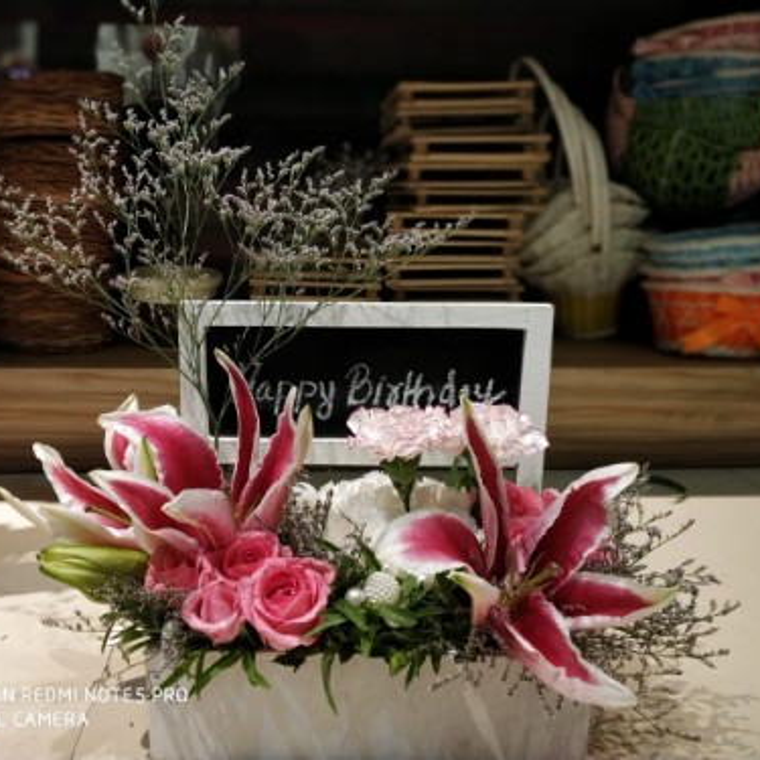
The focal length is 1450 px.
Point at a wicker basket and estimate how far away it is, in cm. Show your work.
Pixel: (582, 228)
Edges: (540, 63), (592, 337)
Size in the image = sqrt((592 - 540)**2 + (337 - 63)**2) = 279 px
Actual size ~ 26.2 cm
Depth = focal length * actual size / size in the image = 1450 * 26.2 / 279 = 136.2 cm
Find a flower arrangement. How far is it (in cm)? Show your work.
Pixel: (371, 554)
Edges: (1, 493), (730, 609)
Size in the image = sqrt((730 - 1)**2 + (609 - 493)**2) = 738 px
Actual size ~ 44.7 cm
Depth = focal length * actual size / size in the image = 1450 * 44.7 / 738 = 87.8 cm
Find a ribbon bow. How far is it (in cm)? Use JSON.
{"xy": [744, 325], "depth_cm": 131.9}
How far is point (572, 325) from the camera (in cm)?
140.7
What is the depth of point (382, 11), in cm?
146.3
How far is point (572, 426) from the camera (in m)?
1.303
